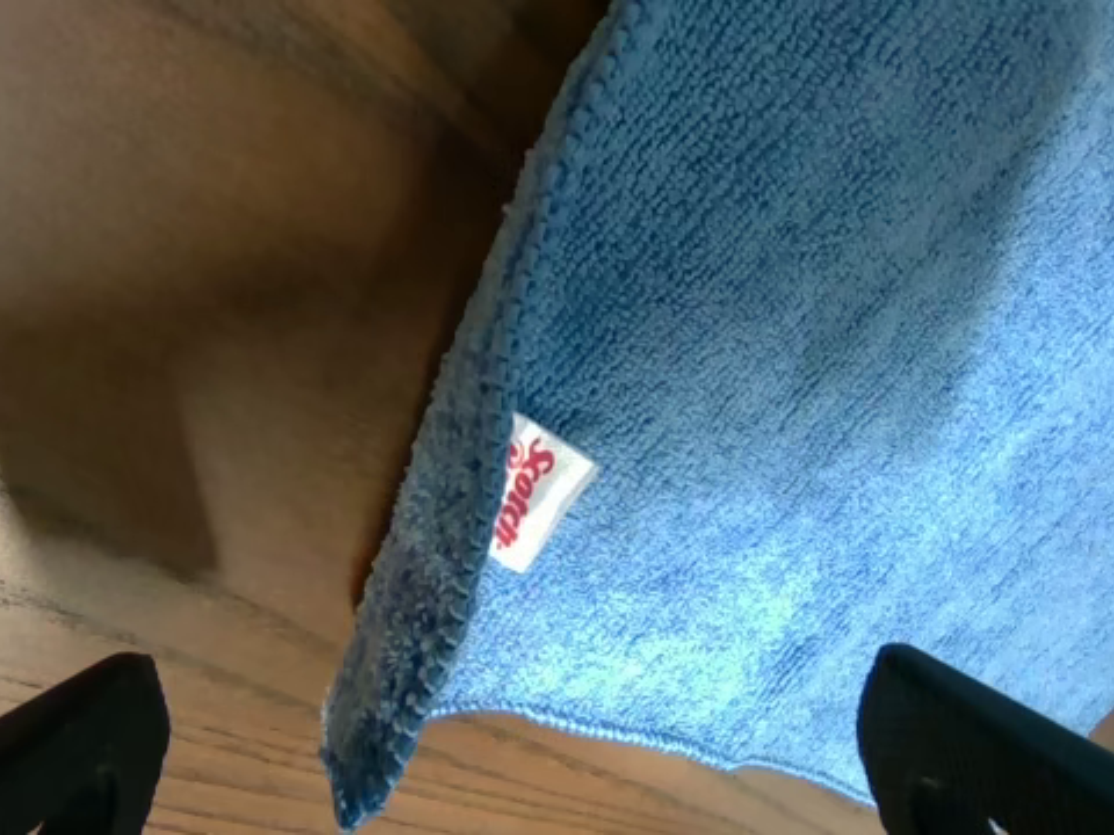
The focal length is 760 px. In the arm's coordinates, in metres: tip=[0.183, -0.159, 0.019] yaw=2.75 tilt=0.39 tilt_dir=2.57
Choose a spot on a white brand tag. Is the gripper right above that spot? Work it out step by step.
White brand tag: pixel (551, 472)
Going straight down, the gripper lands at: (421, 544)
Error right in the picture ≈ 0.018 m
Error up in the picture ≈ 0.014 m
Picture right, in the arm's axes = (cos(yaw), sin(yaw)) = (cos(2.75), sin(2.75)) = (-0.924, 0.382)
Picture up, in the arm's axes = (-sin(yaw), cos(yaw)) = (-0.382, -0.924)
Move = error right * picture right + error up * picture up = 0.018 * (-0.924, 0.382) + 0.014 * (-0.382, -0.924) = (-0.022, -0.006) m
Target = tip + move = (0.183, -0.159) + (-0.022, -0.006) = (0.161, -0.165) m
Distance to move = sqrt((-0.022)^2 + (-0.006)^2) = 0.023 m
Lined up (within 0.02 m)? 0.023 >= 0.02, so no
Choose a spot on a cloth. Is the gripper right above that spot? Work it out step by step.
Cloth: pixel (850, 305)
Going straight down, the gripper lands at: (421, 544)
Error right in the picture ≈ 0.074 m
Error up in the picture ≈ 0.032 m
Picture right, in the arm's axes = (cos(yaw), sin(yaw)) = (cos(2.75), sin(2.75)) = (-0.924, 0.382)
Picture up, in the arm's axes = (-sin(yaw), cos(yaw)) = (-0.382, -0.924)
Move = error right * picture right + error up * picture up = 0.074 * (-0.924, 0.382) + 0.032 * (-0.382, -0.924) = (-0.081, -0.001) m
Target = tip + move = (0.183, -0.159) + (-0.081, -0.001) = (0.102, -0.160) m
Distance to move = sqrt((-0.081)^2 + (-0.001)^2) = 0.081 m
Lined up (within 0.02 m)? 0.081 >= 0.02, so no
